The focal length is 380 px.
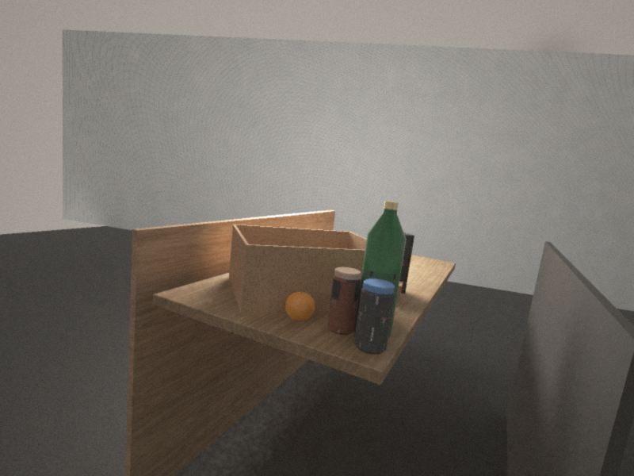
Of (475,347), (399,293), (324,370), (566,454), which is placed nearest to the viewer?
(566,454)

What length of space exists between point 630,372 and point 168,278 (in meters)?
1.035

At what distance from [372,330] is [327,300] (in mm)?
240

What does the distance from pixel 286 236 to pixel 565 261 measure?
88.1 centimetres

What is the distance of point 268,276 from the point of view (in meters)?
0.924

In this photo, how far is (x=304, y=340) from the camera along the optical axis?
31.82 inches

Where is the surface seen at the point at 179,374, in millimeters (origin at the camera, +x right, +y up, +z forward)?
(-437, -435, 1195)

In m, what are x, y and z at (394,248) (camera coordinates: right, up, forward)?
(0.169, -0.023, 0.822)

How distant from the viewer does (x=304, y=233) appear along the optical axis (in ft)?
4.080

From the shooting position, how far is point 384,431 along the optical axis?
160.3 cm

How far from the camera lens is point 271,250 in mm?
914

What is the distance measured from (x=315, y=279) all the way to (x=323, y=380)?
116.2cm

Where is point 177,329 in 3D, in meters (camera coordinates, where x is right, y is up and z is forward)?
(-0.428, -0.280, 1.150)

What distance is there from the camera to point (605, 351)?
649 mm

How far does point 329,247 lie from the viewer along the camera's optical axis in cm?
128.1

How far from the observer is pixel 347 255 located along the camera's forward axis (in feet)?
3.221

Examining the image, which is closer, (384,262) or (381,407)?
(384,262)

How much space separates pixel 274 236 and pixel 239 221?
0.630 feet

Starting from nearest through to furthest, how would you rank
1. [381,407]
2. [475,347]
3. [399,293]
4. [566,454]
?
[566,454], [399,293], [381,407], [475,347]

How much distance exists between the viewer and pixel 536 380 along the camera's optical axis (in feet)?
4.004

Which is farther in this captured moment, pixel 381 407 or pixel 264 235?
pixel 381 407

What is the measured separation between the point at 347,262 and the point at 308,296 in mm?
148
